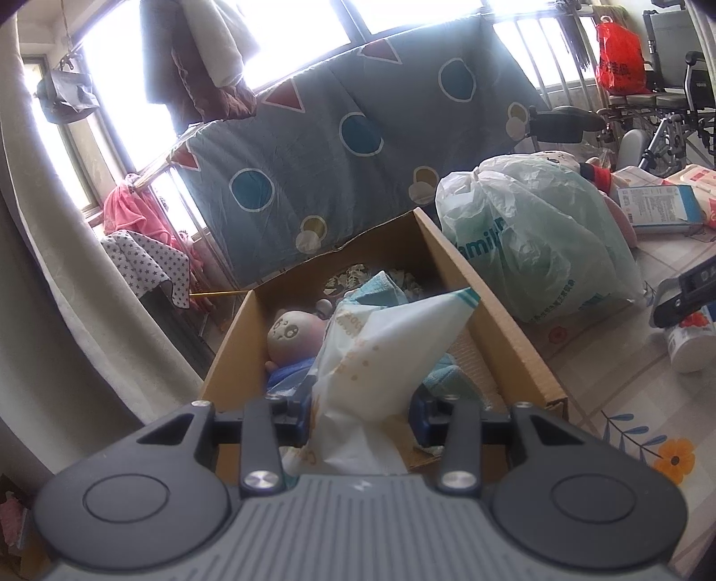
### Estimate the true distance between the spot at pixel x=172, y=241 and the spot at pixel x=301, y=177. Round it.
about 3 feet

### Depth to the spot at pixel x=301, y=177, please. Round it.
about 5 feet

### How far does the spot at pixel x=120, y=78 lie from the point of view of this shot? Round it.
about 4 feet

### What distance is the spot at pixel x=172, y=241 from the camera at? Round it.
about 5 feet

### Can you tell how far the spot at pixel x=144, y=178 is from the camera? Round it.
about 5 feet

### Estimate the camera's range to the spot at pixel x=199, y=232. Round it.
about 5 feet

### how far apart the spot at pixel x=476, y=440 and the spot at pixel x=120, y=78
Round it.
about 8 feet

